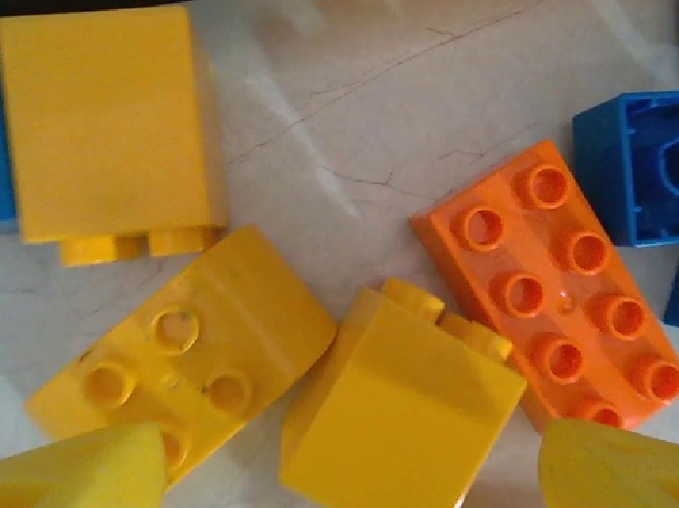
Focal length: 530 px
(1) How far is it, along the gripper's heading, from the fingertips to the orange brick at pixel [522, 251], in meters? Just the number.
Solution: 0.031
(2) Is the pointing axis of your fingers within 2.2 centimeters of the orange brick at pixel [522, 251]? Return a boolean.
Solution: false
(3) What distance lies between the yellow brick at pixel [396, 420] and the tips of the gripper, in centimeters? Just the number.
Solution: 0.9
